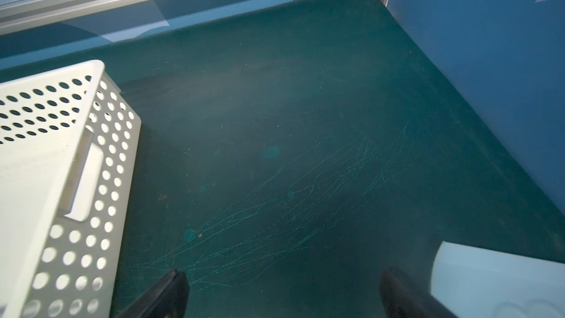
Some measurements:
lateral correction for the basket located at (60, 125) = 0.295 metres left
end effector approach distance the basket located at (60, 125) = 0.207 metres
